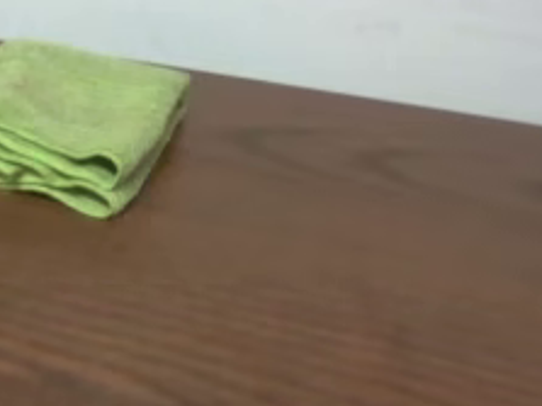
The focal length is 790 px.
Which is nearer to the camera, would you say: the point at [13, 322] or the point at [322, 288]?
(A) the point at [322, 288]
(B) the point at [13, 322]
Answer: B
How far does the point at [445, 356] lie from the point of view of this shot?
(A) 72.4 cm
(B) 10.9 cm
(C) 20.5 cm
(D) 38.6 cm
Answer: D
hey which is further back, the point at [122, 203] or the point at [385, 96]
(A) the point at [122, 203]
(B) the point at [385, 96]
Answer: B
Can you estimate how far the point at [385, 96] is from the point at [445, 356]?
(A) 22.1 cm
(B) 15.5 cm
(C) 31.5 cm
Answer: C
